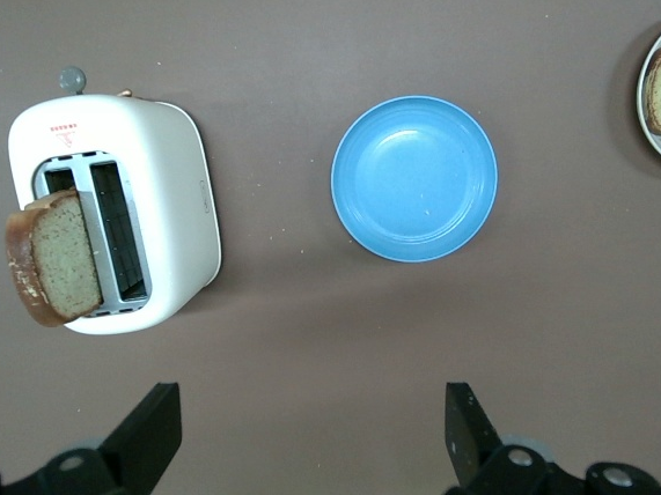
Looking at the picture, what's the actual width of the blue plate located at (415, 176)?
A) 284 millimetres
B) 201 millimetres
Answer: B) 201 millimetres
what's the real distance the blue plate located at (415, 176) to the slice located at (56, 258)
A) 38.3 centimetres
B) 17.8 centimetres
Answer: A) 38.3 centimetres
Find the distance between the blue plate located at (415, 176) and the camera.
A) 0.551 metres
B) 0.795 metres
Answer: A) 0.551 metres
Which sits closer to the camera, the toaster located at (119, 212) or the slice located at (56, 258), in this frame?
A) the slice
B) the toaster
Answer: A) the slice
